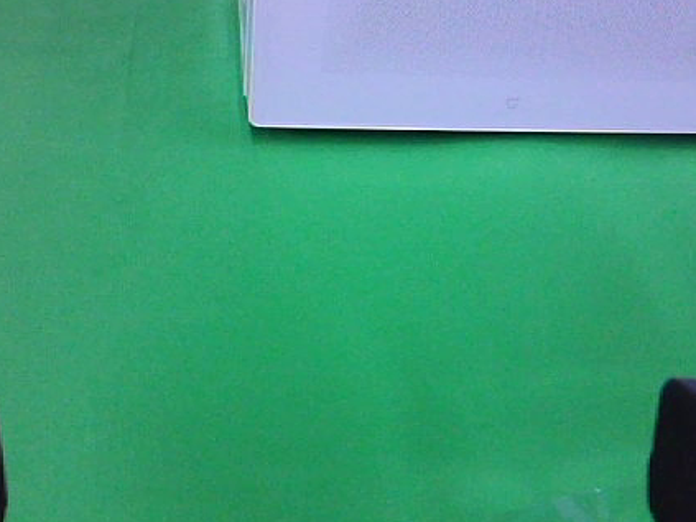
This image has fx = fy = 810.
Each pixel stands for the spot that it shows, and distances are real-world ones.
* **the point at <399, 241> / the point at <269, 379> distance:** 12.2 cm
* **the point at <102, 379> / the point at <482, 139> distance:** 29.3 cm
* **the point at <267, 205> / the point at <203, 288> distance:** 7.3 cm
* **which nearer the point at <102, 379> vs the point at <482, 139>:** the point at <102, 379>
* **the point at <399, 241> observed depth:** 48.6 cm
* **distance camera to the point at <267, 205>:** 49.6 cm
